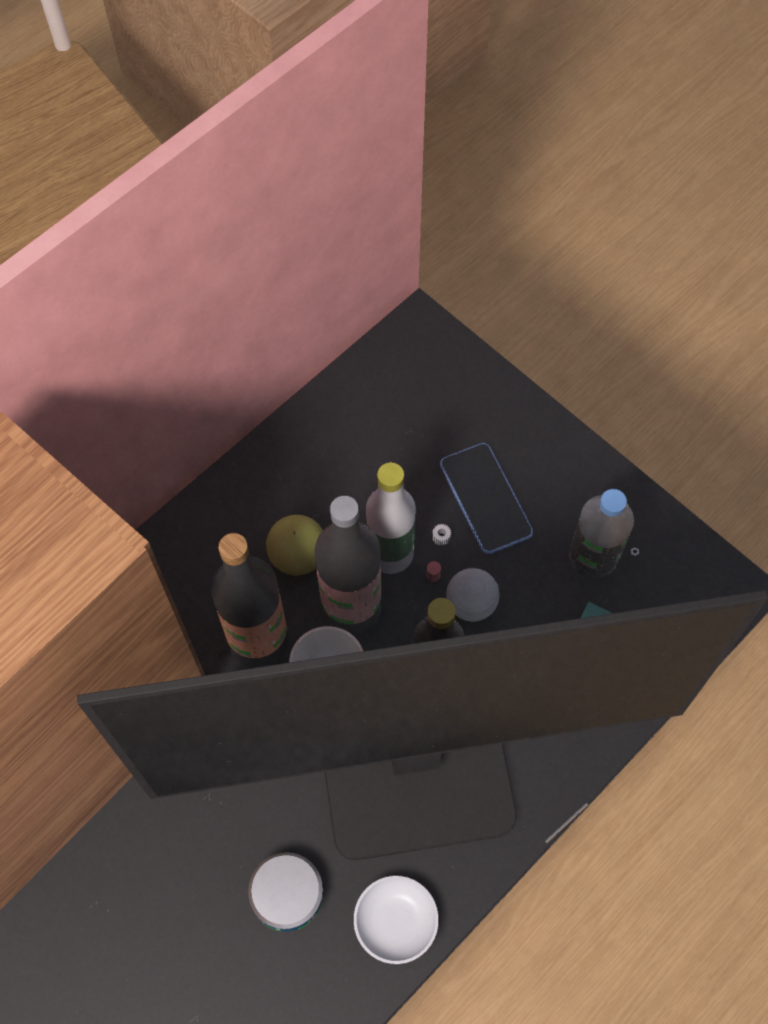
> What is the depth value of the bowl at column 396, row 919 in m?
1.52 meters.
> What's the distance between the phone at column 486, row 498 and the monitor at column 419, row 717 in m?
0.48 meters.
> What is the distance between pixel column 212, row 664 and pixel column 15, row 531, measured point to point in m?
0.49 meters.
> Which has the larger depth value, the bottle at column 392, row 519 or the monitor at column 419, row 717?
The bottle.
